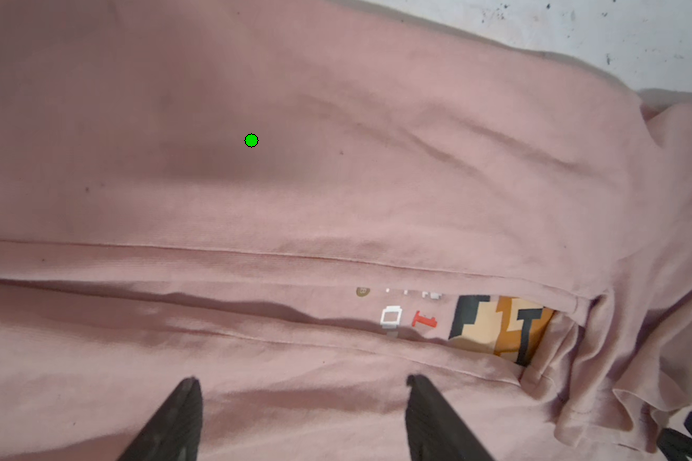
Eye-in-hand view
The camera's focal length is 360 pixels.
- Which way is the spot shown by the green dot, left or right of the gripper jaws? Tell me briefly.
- Hmm, left.
